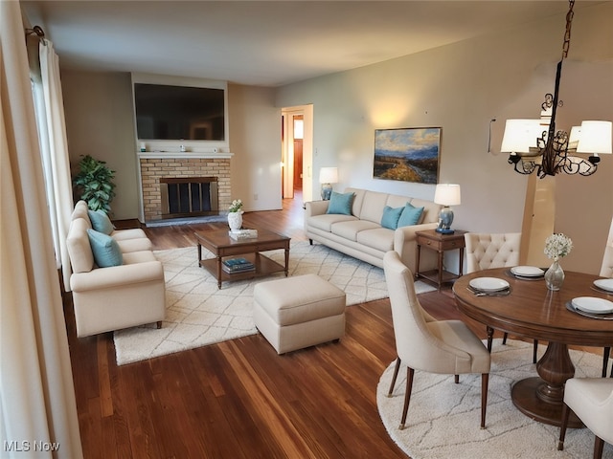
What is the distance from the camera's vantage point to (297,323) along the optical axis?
320cm

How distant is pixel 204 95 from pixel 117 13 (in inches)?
174

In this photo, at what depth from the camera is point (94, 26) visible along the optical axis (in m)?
4.45

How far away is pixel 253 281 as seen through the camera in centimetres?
486

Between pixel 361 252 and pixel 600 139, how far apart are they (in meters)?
3.22

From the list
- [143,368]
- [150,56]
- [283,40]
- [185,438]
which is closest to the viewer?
[185,438]

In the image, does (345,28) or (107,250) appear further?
(345,28)

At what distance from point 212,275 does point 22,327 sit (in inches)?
149

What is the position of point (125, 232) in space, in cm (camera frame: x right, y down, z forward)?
(-228, 4, 518)

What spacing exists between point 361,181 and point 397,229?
202 centimetres

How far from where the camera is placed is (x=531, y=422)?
2453 millimetres

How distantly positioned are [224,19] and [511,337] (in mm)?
4074

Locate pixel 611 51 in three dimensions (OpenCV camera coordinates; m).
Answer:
(2.67, -1.57, 3.59)

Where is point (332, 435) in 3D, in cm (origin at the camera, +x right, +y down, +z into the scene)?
(15, 118, 235)

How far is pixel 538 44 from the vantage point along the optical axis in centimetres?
411

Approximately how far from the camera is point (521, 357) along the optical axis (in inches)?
126

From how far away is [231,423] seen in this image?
244 cm

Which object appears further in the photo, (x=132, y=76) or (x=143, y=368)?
(x=132, y=76)

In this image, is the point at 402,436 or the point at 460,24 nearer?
the point at 402,436

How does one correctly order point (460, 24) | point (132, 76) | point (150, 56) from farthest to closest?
point (132, 76)
point (150, 56)
point (460, 24)

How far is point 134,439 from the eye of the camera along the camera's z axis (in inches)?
90.4

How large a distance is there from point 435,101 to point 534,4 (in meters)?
1.79

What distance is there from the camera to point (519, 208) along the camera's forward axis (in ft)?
14.5
